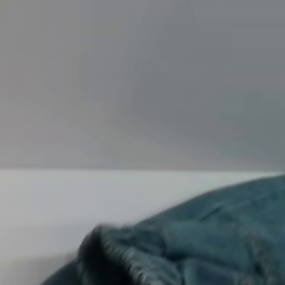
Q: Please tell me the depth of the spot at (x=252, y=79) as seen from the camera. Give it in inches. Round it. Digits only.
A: 17
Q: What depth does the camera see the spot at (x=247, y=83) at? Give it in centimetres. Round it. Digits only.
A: 43
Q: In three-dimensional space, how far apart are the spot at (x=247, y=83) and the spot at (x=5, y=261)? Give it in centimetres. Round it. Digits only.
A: 23
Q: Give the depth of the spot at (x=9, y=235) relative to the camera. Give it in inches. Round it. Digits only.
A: 13
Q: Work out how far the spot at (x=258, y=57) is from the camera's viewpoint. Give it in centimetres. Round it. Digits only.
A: 41
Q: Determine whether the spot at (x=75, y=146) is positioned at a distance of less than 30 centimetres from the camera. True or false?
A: false
